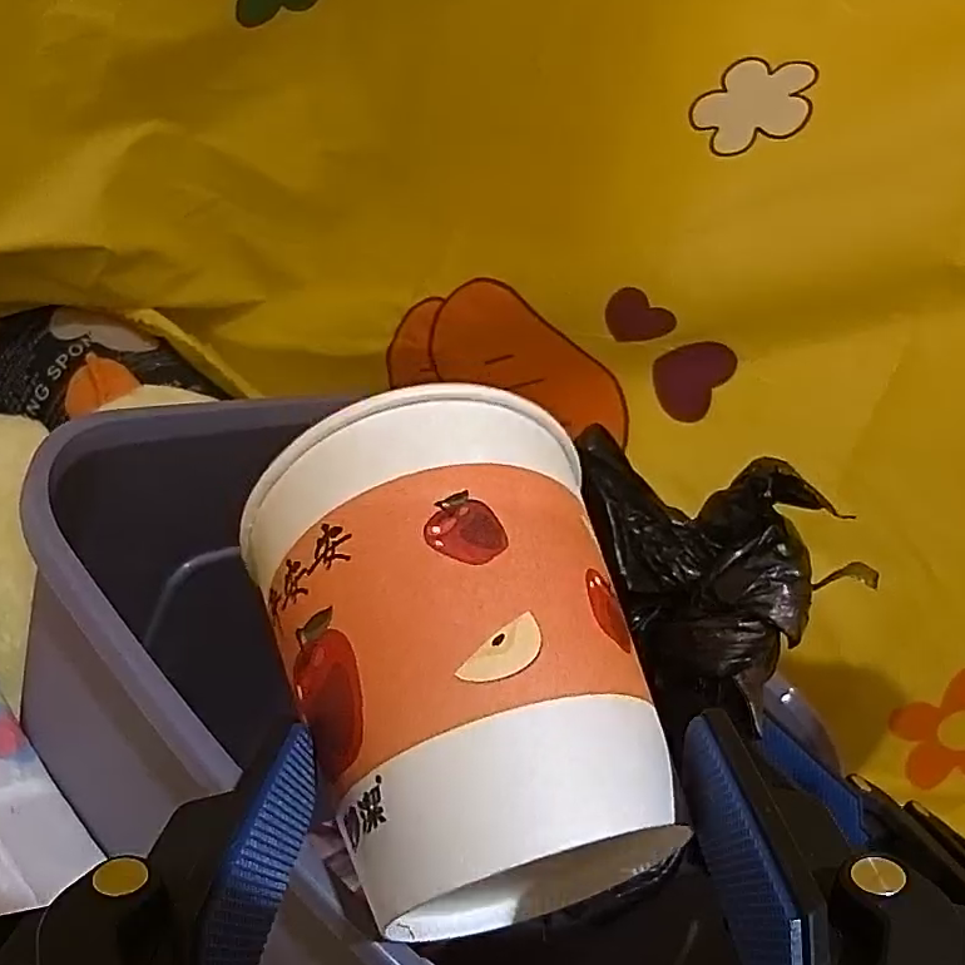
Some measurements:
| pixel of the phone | no phone in view |
| paper cup position in the image | <459, 648> |
